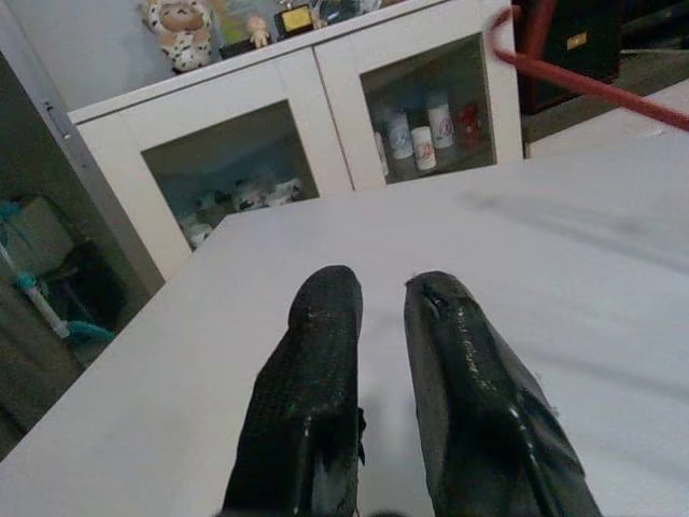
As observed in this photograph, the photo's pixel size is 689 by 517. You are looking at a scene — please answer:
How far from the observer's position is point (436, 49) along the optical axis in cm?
81.9

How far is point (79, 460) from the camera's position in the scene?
293 millimetres

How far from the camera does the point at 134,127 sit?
0.70 m

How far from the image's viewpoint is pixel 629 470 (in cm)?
18.8

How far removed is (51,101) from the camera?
103.8 cm

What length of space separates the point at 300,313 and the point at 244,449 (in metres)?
0.03

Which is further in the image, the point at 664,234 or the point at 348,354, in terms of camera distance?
the point at 664,234

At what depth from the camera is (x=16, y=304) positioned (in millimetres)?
997

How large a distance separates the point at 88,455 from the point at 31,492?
35 millimetres

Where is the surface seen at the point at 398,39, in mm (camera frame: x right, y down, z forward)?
(94, -396, 780)

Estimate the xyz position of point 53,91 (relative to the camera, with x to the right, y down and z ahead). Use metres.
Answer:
(-0.693, -0.400, 1.025)

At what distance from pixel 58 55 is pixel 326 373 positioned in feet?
4.00

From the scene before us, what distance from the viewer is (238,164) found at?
83.8cm

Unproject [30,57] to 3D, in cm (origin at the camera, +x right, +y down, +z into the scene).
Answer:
(-71.2, -45.6, 97.9)

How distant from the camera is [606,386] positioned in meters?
0.23

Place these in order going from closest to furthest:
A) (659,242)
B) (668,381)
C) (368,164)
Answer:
(668,381) → (659,242) → (368,164)

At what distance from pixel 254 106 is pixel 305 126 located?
9.5 centimetres

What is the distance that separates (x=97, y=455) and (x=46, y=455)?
47 mm

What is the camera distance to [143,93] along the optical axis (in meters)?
0.69

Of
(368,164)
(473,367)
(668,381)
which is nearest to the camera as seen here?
(473,367)

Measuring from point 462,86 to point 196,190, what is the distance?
1.922 ft

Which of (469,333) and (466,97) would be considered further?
(466,97)

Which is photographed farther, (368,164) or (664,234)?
(368,164)
